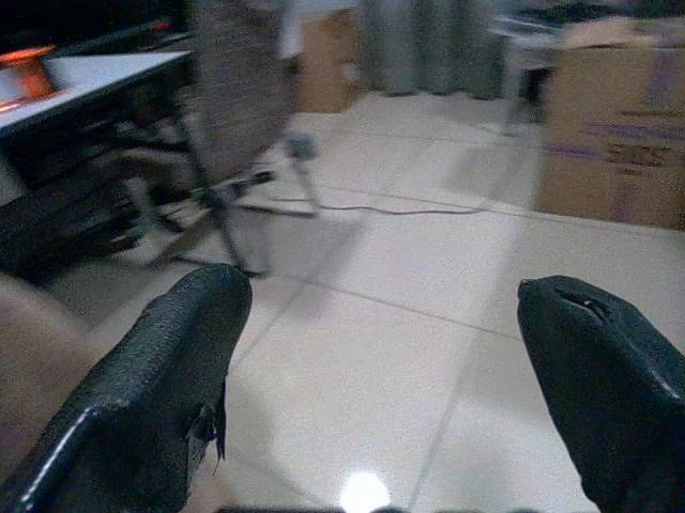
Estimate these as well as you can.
Is pixel column 649, row 328 nearer to the point the photo was taken from than pixel column 56, row 98? Yes.
From where this photo was taken, how far away is pixel column 437, row 465? Its depth is about 33 in.
is pixel column 325, row 495 further away than 20 in from cam Yes.
What depth does the camera see pixel column 21, row 68 at? The camera is 34 in from pixel column 21, row 68.
How much distance lies between pixel column 437, row 465 and pixel column 325, row 495, point to point? Roughly 9 in in a straight line.
